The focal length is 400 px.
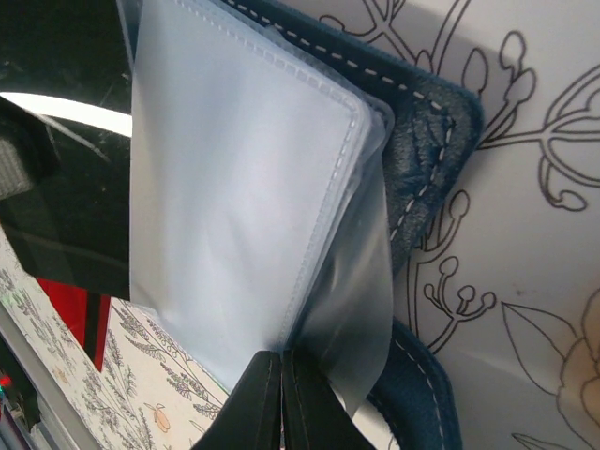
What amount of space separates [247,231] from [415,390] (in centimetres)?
4.5

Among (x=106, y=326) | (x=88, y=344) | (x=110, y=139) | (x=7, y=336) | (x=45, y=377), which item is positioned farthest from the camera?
(x=7, y=336)

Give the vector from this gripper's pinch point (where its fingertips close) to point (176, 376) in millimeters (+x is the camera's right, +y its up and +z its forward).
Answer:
(-43, -21, 51)

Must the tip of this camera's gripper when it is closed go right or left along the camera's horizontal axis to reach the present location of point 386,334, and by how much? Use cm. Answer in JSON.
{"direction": "right", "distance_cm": 1.9}

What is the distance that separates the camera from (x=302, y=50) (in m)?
0.066

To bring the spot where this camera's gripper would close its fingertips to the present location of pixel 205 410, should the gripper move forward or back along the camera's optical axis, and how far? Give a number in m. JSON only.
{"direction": "forward", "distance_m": 0.045}

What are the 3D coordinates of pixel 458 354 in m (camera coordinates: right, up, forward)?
(0.028, -0.023, 0.072)

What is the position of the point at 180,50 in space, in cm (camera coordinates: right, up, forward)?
(-2.3, 3.3, 7.6)

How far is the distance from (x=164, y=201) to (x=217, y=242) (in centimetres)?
1.8

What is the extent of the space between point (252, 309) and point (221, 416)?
0.098ft

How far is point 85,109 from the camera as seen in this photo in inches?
3.52

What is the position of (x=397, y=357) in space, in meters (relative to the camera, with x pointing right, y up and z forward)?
(0.019, -0.026, 0.078)

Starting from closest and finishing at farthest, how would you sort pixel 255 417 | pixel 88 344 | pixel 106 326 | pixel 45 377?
pixel 255 417 → pixel 106 326 → pixel 88 344 → pixel 45 377

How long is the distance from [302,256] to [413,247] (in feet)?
0.064

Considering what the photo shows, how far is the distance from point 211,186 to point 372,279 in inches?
1.48

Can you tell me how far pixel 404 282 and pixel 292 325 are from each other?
0.025 m

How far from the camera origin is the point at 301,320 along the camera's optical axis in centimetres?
8.2

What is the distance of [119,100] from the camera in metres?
0.088

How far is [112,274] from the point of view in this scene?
0.377 feet

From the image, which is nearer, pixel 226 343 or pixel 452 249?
pixel 452 249

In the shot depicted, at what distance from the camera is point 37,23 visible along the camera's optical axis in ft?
0.262

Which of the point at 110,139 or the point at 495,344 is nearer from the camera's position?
the point at 495,344

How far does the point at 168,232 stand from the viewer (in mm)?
99

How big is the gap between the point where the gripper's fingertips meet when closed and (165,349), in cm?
6.9

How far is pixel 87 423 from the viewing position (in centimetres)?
25.4

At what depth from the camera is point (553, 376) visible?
63 millimetres

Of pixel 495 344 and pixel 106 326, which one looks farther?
pixel 106 326
